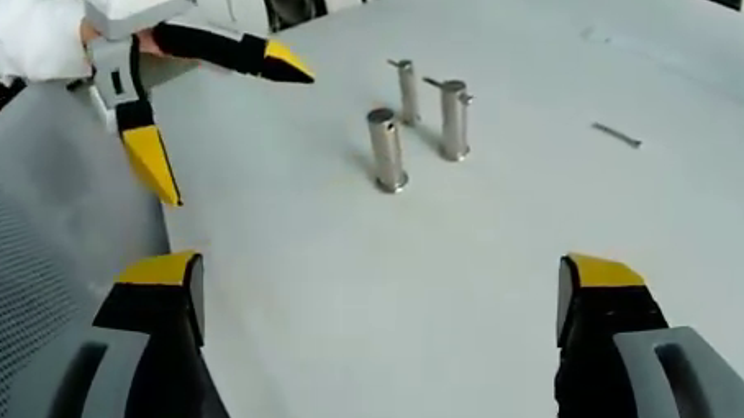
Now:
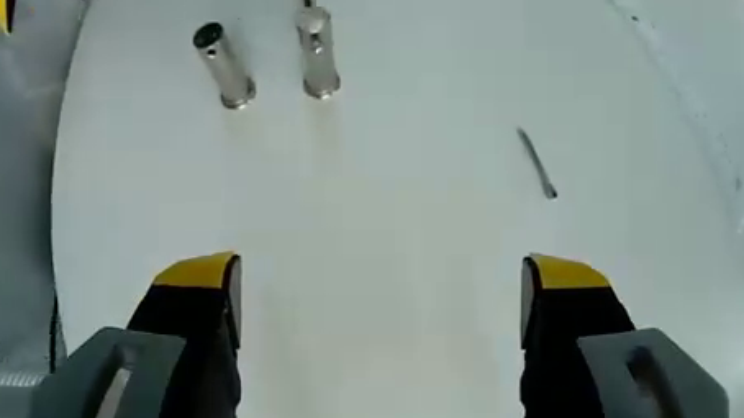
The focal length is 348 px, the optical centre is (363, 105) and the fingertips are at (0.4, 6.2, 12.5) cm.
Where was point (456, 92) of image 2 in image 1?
[543, 122]
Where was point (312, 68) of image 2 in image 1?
[450, 135]
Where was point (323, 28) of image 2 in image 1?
[463, 94]
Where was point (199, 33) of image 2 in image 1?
[371, 115]
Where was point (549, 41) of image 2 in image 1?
[571, 74]
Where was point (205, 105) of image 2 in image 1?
[370, 197]
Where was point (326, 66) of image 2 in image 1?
[459, 132]
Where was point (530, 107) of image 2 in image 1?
[590, 106]
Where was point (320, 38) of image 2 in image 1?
[462, 101]
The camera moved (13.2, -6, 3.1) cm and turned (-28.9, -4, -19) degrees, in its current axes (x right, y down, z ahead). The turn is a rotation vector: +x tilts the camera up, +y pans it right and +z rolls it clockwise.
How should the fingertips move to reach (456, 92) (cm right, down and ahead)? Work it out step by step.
Same point in image 1: (543, 122)
Lens distortion: too large to triangulate
Depth by eye ~ 23.9 cm
Right of the camera = (x - centre x) * depth / focal length = (456 - 363) * 23.9 / 348 = 6.4 cm
Down from the camera = (y - centre y) * depth / focal length = (92 - 105) * 23.9 / 348 = -0.9 cm
Offset = (right, down, depth) - fingertips = (6.4, -0.9, 23.9) - (0.4, 6.2, 12.5) = (6.0, -7.1, 11.4) cm
Would closing now pinch that exact spot? no
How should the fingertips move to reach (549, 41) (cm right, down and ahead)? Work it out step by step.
Same point in image 1: (571, 74)
Lens distortion: too large to triangulate
Depth by eye ~ 26.7 cm
Right of the camera ~ 16.1 cm
Down from the camera ~ -5.5 cm
Offset = (right, down, depth) - fingertips = (16.1, -5.5, 26.7) - (0.4, 6.2, 12.5) = (15.7, -11.7, 14.2) cm
Would closing now pinch that exact spot? no
